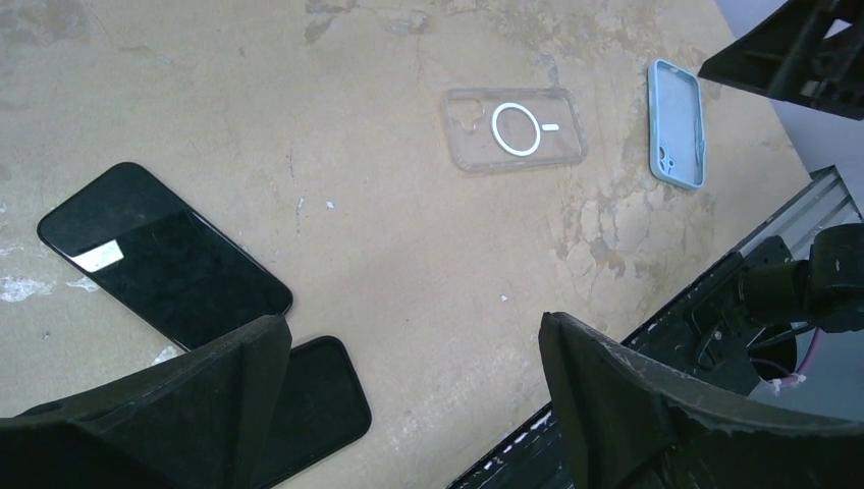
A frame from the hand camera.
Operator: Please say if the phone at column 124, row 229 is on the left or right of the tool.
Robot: Left
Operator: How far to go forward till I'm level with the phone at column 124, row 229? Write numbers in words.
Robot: Eleven centimetres
